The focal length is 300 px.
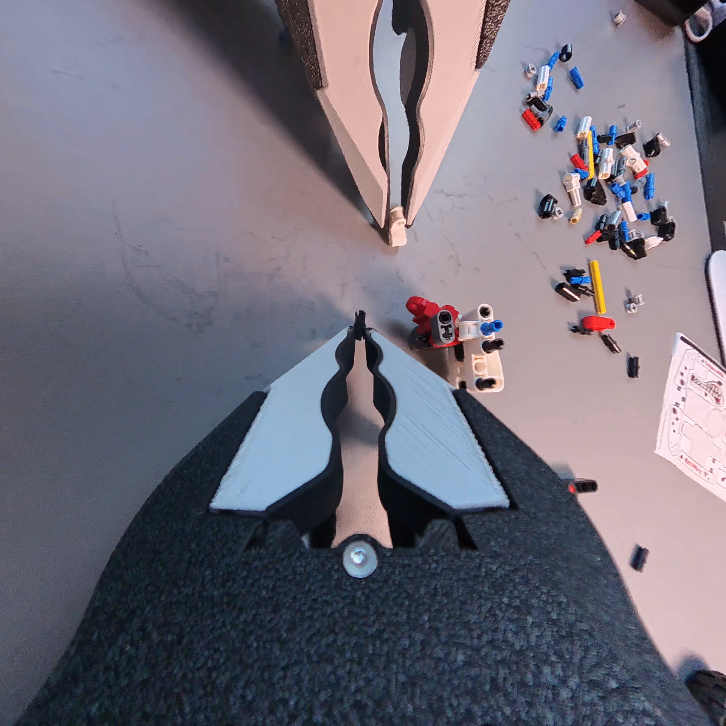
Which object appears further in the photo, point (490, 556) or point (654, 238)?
point (654, 238)

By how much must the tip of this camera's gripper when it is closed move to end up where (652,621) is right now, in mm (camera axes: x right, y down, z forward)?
(193, 187, 51)

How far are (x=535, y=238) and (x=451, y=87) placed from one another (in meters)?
0.123

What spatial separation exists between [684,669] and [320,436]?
1.069 ft

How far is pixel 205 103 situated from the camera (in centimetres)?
14.3

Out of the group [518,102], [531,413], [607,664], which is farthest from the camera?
[518,102]

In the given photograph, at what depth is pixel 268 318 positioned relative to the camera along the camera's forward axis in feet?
0.465

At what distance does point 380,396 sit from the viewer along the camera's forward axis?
0.107 meters

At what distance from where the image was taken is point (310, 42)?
0.351 feet

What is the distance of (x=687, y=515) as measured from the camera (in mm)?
230

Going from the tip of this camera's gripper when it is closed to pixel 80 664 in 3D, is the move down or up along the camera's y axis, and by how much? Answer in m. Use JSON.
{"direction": "down", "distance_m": 0.057}

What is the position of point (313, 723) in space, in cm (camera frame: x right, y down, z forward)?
(-0.6, 4.3, 3.6)

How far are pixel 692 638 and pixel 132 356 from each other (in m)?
0.391

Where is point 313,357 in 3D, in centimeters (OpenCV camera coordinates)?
(-1.8, -0.2, 11.2)

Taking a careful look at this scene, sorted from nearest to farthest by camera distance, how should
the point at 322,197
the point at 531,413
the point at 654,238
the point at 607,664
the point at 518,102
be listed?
the point at 607,664, the point at 322,197, the point at 531,413, the point at 518,102, the point at 654,238

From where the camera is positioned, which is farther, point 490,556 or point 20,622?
point 20,622

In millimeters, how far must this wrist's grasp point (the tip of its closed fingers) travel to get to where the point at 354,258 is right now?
42

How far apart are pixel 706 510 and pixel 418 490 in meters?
0.321

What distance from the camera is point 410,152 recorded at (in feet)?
0.470

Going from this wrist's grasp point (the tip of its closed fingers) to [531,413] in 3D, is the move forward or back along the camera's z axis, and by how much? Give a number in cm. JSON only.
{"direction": "forward", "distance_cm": 3.7}

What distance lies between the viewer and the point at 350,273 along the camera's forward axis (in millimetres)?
159

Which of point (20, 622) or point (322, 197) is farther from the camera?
point (322, 197)

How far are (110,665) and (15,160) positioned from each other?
17.0 cm

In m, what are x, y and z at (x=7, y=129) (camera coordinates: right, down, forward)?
(-0.135, -0.089, 0.116)

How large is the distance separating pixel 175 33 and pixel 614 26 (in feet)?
1.239

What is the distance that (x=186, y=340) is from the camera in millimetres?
129

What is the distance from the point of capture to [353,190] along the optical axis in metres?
0.165
